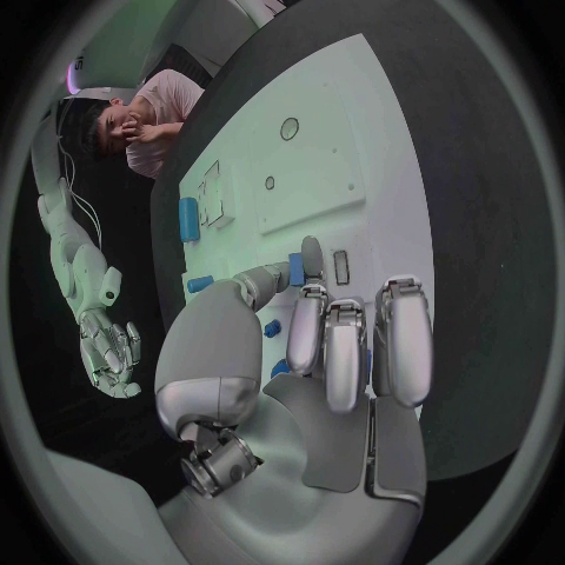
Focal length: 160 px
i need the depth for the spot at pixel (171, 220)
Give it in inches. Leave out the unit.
13.5
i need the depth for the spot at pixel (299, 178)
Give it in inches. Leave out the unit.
5.7
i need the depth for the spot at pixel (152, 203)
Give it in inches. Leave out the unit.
18.0
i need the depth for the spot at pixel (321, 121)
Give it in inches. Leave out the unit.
4.9
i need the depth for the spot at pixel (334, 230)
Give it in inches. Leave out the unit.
5.3
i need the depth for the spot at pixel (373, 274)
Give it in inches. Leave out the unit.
4.9
